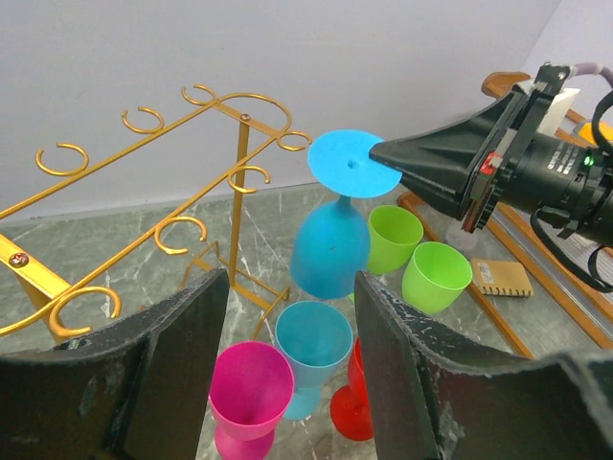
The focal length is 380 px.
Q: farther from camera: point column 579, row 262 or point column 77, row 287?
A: point column 579, row 262
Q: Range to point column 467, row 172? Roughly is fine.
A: 0.25m
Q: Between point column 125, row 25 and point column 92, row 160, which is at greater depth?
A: point column 92, row 160
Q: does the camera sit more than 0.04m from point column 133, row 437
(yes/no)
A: yes
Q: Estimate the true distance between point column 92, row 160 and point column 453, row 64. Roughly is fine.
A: 0.72m
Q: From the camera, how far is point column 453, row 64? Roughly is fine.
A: 0.76m
